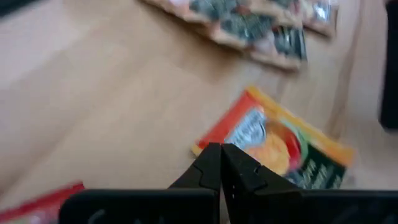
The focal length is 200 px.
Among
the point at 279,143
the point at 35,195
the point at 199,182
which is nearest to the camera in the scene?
the point at 199,182

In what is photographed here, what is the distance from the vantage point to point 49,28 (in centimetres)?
13.7

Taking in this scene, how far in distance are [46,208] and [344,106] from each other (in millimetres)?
198

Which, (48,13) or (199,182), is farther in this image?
(48,13)

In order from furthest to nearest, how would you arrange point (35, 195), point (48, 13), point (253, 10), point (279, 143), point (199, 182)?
1. point (253, 10)
2. point (48, 13)
3. point (279, 143)
4. point (35, 195)
5. point (199, 182)

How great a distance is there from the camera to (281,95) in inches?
5.82

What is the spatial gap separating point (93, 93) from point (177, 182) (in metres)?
0.087

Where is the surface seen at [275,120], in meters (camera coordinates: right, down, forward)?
(0.047, 0.004, 0.126)

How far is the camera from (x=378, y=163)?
13.6cm

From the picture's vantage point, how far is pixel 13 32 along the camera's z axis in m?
0.130

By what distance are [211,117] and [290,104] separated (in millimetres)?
61

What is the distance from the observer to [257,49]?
0.523ft

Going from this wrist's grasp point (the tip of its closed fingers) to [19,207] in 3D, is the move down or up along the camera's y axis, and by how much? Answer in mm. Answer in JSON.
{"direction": "down", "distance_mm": 23}

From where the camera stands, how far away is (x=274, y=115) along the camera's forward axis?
0.420 feet

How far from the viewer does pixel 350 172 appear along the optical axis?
0.128 meters

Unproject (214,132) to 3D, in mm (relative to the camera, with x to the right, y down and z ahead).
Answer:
(9, 11, 122)

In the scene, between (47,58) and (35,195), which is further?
(47,58)

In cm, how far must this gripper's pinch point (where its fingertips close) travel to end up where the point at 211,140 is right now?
1.0

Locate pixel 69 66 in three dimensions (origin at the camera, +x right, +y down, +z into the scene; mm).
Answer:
(-82, -29, 126)

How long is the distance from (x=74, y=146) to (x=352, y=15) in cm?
29.5

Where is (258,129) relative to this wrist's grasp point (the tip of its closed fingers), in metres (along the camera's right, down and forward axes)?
(0.025, -0.009, 0.012)

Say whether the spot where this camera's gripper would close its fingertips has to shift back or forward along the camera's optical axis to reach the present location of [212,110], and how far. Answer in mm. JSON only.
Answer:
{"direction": "forward", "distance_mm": 22}

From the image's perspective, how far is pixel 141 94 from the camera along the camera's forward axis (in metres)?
0.126

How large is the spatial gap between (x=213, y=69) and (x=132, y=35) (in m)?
0.064

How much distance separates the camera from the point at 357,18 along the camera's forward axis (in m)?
0.224

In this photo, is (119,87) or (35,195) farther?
(119,87)

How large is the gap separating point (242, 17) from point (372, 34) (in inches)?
6.35
